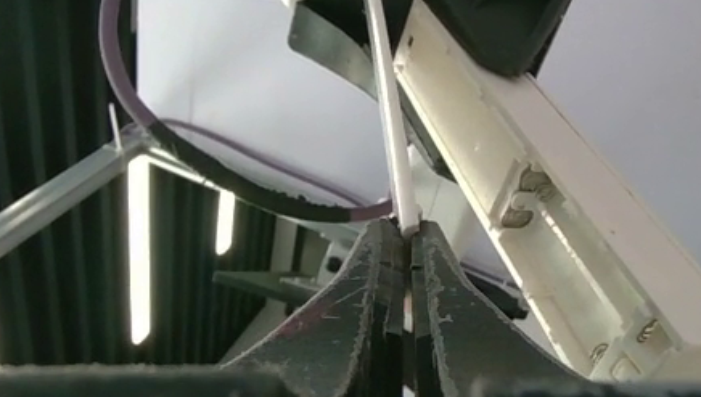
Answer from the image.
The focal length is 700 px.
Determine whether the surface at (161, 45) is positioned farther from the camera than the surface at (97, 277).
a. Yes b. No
b
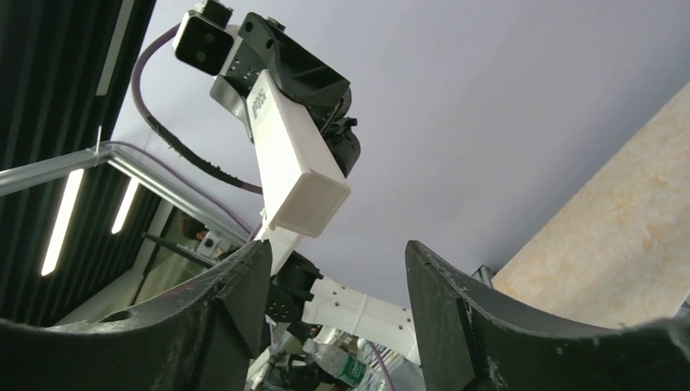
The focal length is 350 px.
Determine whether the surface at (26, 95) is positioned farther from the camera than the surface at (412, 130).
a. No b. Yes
b
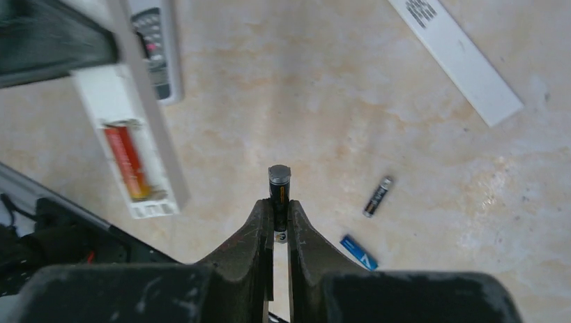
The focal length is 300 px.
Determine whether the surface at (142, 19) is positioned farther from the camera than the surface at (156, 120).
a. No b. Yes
b
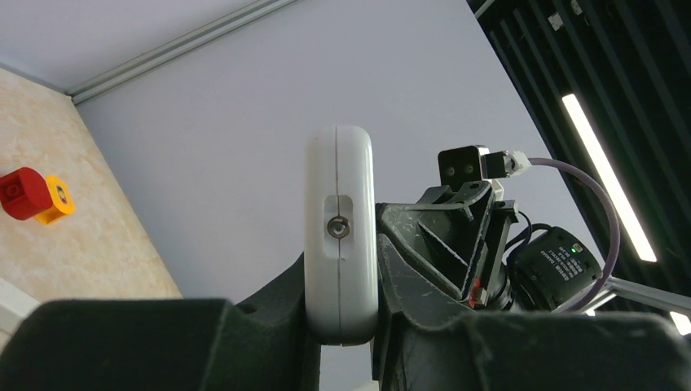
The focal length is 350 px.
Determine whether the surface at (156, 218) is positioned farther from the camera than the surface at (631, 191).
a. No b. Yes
a
